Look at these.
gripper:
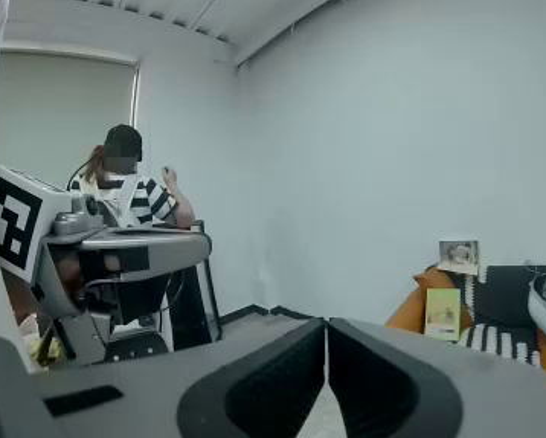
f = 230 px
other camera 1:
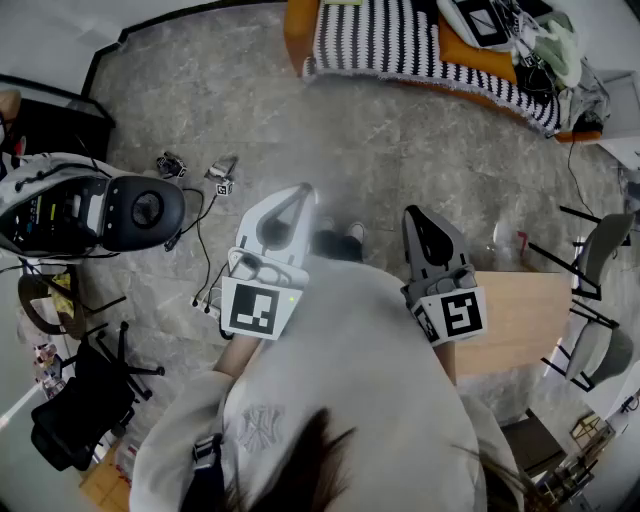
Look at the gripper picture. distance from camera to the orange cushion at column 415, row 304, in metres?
0.945 metres

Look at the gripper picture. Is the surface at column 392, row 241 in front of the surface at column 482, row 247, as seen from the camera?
no

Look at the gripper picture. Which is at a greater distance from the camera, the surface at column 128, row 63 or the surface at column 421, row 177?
the surface at column 128, row 63

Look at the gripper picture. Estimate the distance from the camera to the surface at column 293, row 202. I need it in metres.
2.030 metres

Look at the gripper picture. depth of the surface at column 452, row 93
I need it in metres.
0.928 metres

